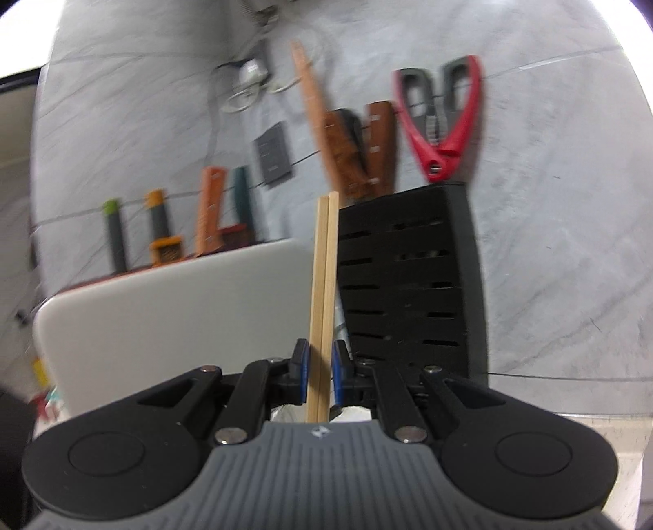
The distance between the lens and pixel (267, 155) is 473 mm.
Pixel (191, 113) is at a depth of 450 mm.
The depth of pixel (199, 140) minus the depth of pixel (478, 78) comes out to 252 mm.
Seen from the camera, pixel (428, 134) lies at a depth of 258 mm.
The actual distance between pixel (428, 134) and pixel (191, 113) is close to 411 mm.
Seen from the camera, pixel (85, 121) lies at a depth of 327 mm.
Seen from the camera, pixel (349, 91) lies at a depth of 332 mm.
